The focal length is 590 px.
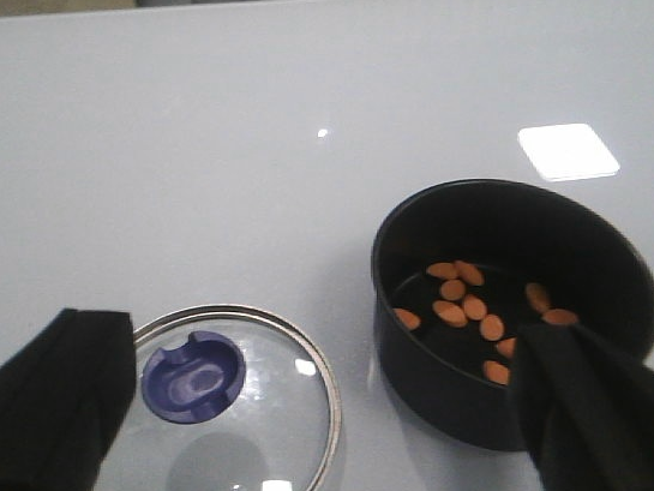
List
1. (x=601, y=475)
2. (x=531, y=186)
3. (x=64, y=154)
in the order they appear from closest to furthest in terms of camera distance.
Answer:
(x=601, y=475) < (x=531, y=186) < (x=64, y=154)

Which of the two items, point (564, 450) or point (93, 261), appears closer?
point (564, 450)

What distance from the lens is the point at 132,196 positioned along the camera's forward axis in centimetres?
53.9

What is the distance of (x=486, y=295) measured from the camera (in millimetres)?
452

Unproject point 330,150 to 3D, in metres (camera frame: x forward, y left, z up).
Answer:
(0.584, -0.004, 0.095)

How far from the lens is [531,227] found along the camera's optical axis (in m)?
0.426

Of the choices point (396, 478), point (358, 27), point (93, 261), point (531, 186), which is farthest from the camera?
point (358, 27)

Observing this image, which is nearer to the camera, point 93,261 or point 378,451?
point 378,451

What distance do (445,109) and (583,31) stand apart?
0.266 m

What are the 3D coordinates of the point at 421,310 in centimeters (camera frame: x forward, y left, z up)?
(44.6, -7.1, -4.9)

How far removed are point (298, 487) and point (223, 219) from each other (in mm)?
241

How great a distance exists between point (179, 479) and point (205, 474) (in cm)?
1.6

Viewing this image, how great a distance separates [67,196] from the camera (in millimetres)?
539

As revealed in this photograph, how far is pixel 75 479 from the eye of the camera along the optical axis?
80 mm

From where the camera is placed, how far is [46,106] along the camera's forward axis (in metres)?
0.636

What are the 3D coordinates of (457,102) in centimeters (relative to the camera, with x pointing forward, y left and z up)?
(64.1, -14.4, 15.7)

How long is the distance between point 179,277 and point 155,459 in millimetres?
146

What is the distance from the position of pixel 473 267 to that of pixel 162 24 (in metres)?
0.541

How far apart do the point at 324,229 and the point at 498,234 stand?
147 mm

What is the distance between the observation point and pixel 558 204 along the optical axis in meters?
0.402

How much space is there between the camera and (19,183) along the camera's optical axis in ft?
1.809

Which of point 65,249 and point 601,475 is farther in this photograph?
point 65,249

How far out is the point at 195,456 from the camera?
0.376 m
